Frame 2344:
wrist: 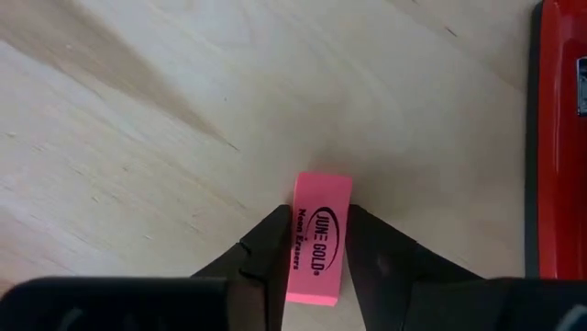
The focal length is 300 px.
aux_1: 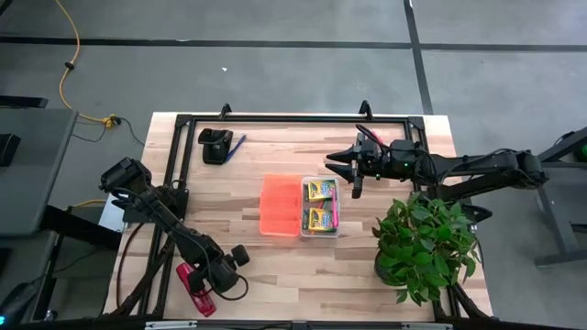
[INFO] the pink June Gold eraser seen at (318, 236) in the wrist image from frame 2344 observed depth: 99 millimetres.
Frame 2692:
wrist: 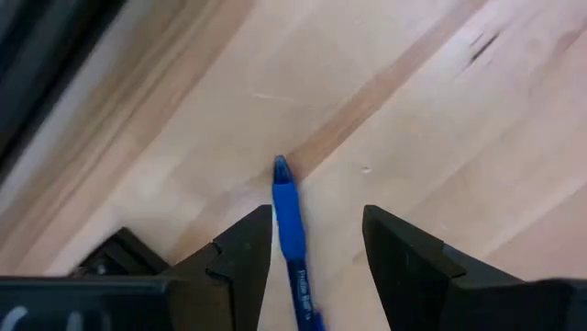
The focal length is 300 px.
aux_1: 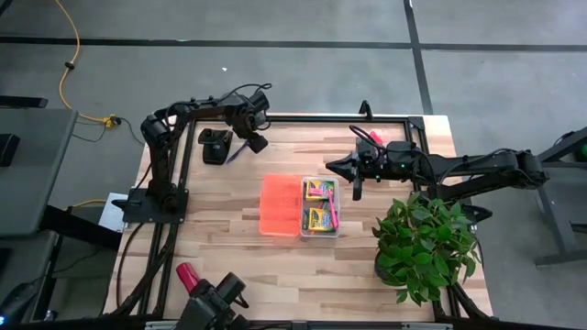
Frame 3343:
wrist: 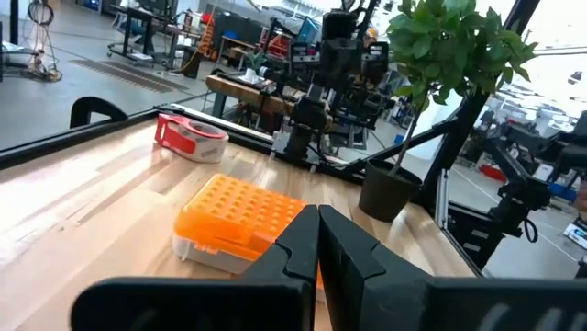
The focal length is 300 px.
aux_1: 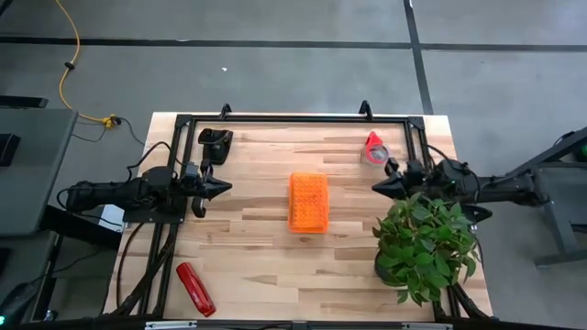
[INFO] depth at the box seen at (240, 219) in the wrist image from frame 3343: 340 millimetres.
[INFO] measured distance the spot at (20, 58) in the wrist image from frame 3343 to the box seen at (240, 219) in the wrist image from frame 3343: 4466 millimetres.
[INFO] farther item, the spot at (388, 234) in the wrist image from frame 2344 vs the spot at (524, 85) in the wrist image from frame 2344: The spot at (524, 85) in the wrist image from frame 2344.
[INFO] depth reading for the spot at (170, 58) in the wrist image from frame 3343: 5459 millimetres.
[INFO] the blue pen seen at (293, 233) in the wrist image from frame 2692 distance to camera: 124 millimetres.
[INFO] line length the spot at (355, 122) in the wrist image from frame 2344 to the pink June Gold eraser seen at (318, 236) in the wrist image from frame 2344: 42 millimetres.
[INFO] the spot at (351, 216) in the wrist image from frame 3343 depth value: 596 millimetres.
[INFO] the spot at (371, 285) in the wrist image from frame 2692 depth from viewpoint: 140 millimetres.
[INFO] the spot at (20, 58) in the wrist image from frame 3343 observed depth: 3333 millimetres.
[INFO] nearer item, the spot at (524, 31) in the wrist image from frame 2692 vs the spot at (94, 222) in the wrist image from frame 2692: The spot at (524, 31) in the wrist image from frame 2692.
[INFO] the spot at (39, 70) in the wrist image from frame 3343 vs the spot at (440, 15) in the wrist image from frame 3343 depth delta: 2860 millimetres.
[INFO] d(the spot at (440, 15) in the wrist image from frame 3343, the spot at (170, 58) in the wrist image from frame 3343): 5888 millimetres.
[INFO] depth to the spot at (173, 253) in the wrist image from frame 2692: 137 millimetres.
